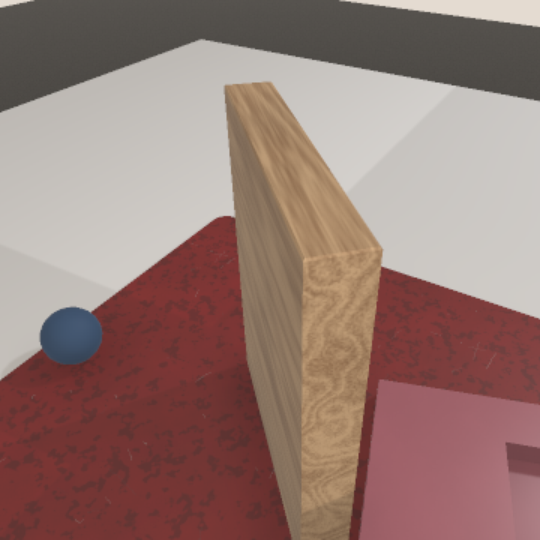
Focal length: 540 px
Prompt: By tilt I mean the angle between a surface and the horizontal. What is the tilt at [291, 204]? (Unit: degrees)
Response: ~0°

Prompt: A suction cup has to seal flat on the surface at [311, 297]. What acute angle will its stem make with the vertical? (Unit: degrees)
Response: ~90°

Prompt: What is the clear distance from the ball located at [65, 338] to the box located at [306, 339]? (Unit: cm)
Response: ~11 centimetres

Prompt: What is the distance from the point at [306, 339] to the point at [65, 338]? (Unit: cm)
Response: ~26 centimetres

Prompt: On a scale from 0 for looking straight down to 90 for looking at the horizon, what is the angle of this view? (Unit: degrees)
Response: ~52°

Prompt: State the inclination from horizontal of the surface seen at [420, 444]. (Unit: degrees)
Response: ~0°

